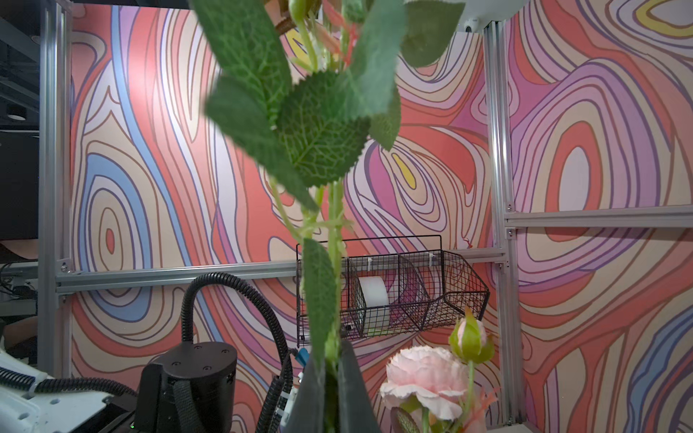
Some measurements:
Q: Find the distance between pixel (129, 351) and the camera. [centimeters] Roughly is fine. Digits only.
A: 51
Q: Tell me: pixel (583, 319) or pixel (531, 95), which is nearer the camera?
A: pixel (583, 319)
Q: How far is pixel (467, 173) from pixel (416, 96) (centimeters)? Roughly is fine. Digits only.
A: 24
Q: Find the depth of pixel (416, 96). [centimeters] Roughly is fine. Digits only.
A: 64
Q: What's the range from the camera to pixel (201, 91) (centimeters)? Roughly is fine. Digits only.
A: 56
